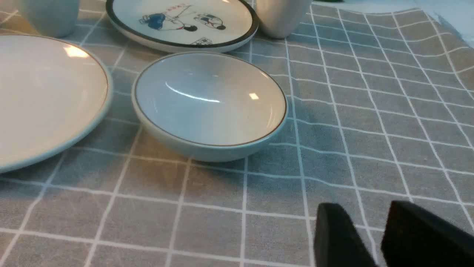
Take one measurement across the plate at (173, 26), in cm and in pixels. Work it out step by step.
True size ≈ 17.6 cm
Edges: (114, 26), (257, 26)
Apparent size = 257 − 114 = 143 px
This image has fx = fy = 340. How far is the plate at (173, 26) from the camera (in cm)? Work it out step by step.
Depth = focal length × true size ÷ apparent size = 340 × 17.6 ÷ 143 = 41.8 cm
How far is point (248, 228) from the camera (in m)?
0.247
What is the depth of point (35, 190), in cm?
23.9
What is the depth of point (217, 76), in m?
0.330
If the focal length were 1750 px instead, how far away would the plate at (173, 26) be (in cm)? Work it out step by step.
Depth = focal length × true size ÷ apparent size = 1750 × 17.6 ÷ 143 = 215.4 cm
